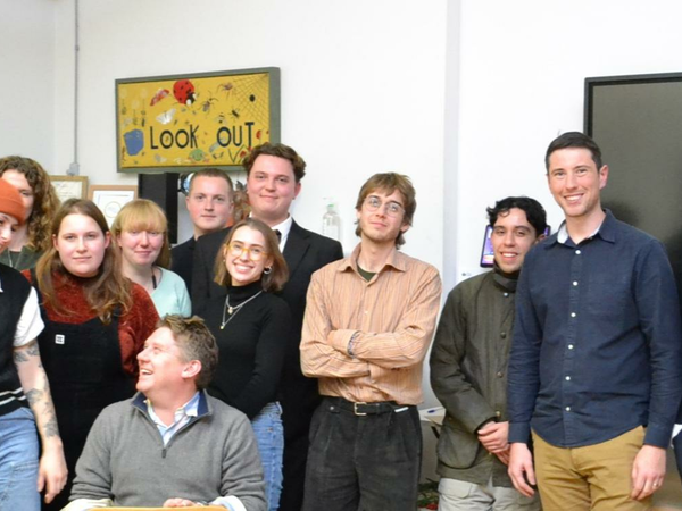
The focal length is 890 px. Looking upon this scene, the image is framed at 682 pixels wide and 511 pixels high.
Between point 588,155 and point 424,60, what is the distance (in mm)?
1734

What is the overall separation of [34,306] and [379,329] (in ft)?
3.57

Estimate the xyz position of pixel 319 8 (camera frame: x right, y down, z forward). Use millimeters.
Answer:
(-106, -1244, 4471)

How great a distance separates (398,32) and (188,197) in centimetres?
127

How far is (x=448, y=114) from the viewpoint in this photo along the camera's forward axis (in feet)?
13.6

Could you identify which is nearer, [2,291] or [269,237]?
[2,291]

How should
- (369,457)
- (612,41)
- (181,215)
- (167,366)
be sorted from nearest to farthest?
(167,366) → (369,457) → (612,41) → (181,215)

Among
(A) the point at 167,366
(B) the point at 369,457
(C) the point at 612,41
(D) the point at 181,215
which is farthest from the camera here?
(D) the point at 181,215

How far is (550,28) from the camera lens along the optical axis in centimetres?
399

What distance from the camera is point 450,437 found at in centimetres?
299

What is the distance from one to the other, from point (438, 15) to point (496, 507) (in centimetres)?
230

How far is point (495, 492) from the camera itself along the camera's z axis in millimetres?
2911

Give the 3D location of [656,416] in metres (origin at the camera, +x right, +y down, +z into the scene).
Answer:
(0.85, 0.44, 2.43)

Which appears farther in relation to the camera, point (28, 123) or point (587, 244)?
point (28, 123)

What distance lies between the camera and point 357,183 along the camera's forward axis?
437 cm

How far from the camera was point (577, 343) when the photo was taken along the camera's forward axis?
254 cm

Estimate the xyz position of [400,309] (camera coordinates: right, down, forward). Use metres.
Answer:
(0.20, 0.18, 2.94)

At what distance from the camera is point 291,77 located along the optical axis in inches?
179

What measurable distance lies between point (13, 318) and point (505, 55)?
2585 mm

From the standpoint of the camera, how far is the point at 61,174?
527cm

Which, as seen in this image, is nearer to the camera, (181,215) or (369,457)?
(369,457)

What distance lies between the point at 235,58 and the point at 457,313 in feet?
7.50

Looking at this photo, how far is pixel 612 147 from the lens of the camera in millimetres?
3607
